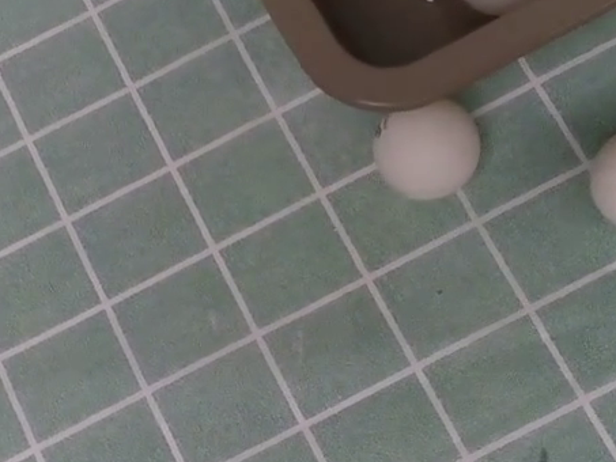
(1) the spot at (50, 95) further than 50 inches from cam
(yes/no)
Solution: No.
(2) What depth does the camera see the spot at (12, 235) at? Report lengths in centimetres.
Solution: 49.2
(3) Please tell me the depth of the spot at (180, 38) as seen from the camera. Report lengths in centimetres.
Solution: 51.1
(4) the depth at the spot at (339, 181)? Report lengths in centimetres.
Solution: 48.7
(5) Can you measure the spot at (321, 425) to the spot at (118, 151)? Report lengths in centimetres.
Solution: 14.0
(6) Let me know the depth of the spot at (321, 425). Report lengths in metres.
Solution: 0.459
